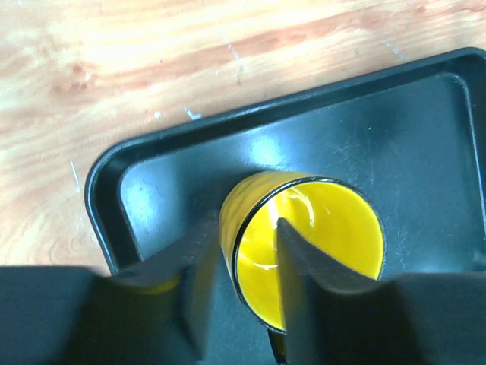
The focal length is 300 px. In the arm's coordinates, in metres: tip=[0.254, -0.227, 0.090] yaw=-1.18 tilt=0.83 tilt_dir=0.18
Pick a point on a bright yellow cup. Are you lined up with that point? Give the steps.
Bright yellow cup: at (329, 213)
Spot straight below the gripper: (245, 221)
Offset right in the image ≈ 0.065 m
Offset up in the image ≈ -0.003 m
Image right, in the arm's axes = (cos(yaw), sin(yaw)) = (cos(-1.18), sin(-1.18)) = (0.381, -0.925)
Image up, in the arm's axes = (-sin(yaw), cos(yaw)) = (0.925, 0.381)
Move = offset right * image right + offset up * image up = 0.065 * (0.381, -0.925) + (-0.003) * (0.925, 0.381) = (0.022, -0.061) m
Goal = tip + move = (0.254, -0.227) + (0.022, -0.061) = (0.276, -0.288) m
Length of the move = sqrt(0.022^2 + (-0.061)^2) = 0.065 m
Lined up (within 0.02 m)? 0.065 >= 0.02, so no
